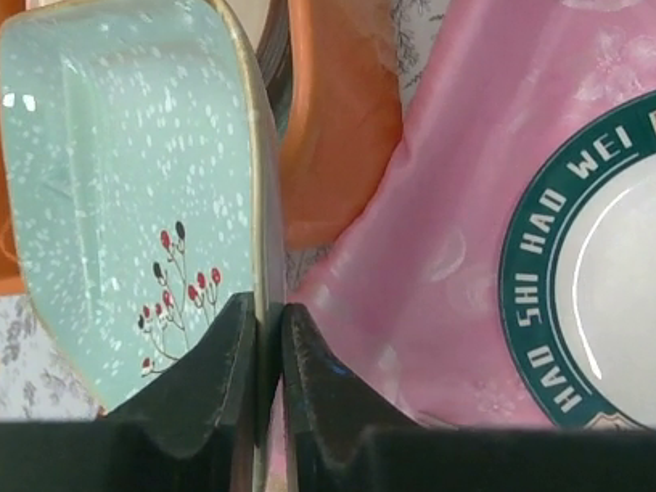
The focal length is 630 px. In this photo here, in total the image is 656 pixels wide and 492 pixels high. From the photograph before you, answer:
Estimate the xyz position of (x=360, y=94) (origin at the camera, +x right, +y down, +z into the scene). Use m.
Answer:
(0.015, -0.073, 0.305)

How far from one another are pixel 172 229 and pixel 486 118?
8.90 inches

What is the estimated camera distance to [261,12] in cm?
33.1

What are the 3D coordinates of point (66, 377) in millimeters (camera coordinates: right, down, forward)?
(-229, 115, 535)

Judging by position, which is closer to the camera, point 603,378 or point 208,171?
point 208,171

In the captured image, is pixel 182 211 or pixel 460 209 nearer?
pixel 182 211

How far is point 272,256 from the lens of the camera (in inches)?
5.39

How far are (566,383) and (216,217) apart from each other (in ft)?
0.79

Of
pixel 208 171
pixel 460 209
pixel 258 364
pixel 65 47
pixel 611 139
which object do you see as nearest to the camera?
pixel 258 364

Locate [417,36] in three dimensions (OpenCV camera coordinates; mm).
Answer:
(55, -131, 396)

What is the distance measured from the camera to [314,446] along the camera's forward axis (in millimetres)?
67

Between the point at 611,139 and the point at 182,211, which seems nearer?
the point at 182,211

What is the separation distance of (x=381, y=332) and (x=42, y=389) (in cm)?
33.9

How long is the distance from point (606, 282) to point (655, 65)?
0.11m

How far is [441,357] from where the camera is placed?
0.38 meters

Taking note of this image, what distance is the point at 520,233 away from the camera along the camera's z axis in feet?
1.13

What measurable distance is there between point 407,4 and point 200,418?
372mm

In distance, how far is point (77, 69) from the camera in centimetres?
21.8

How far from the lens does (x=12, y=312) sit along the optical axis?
572 millimetres

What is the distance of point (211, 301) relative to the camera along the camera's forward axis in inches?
6.89

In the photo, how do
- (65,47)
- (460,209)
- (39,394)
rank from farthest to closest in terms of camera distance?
1. (39,394)
2. (460,209)
3. (65,47)

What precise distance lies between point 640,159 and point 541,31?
8.8 cm

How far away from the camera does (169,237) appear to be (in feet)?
0.63
